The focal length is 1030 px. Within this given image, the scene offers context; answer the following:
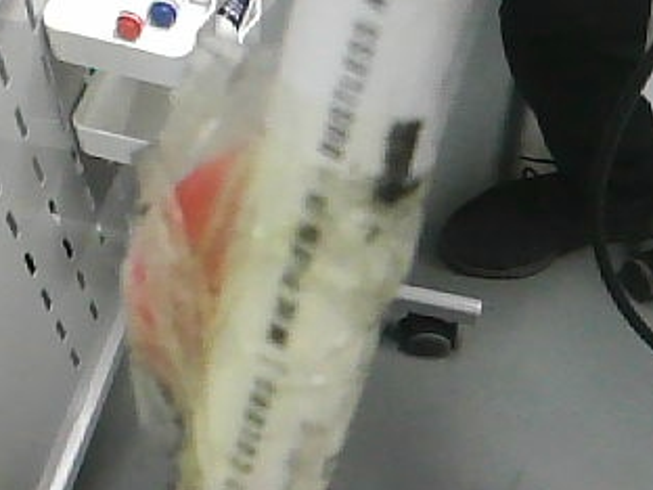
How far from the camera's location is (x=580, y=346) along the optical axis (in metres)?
1.226

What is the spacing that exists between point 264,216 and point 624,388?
117.5cm

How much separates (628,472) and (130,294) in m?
1.126

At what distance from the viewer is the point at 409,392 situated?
3.912 ft

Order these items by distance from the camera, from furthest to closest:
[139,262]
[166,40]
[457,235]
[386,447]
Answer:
[457,235] > [386,447] > [166,40] > [139,262]

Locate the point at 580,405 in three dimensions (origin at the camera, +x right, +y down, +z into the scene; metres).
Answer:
(0.282, 0.180, 1.189)

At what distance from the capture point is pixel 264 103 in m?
0.086

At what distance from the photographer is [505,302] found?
4.116 ft

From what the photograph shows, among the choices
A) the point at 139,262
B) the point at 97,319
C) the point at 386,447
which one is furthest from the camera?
the point at 386,447

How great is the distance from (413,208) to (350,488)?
1.077 m

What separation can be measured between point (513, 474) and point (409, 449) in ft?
0.373

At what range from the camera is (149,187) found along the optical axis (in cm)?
9.9

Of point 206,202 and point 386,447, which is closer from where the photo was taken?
point 206,202

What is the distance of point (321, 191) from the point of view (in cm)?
8.4

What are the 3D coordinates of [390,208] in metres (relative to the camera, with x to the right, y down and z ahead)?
(0.005, -0.003, 0.085)

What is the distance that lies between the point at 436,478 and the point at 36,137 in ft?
2.307

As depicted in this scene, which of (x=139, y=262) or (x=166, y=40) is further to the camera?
(x=166, y=40)

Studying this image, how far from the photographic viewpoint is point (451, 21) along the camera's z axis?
80mm

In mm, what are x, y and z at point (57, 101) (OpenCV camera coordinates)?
(-158, -85, 601)

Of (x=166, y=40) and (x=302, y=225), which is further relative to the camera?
(x=166, y=40)

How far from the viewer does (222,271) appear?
9.1cm

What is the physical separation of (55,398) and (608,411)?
0.704m

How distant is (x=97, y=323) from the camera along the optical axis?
753 mm
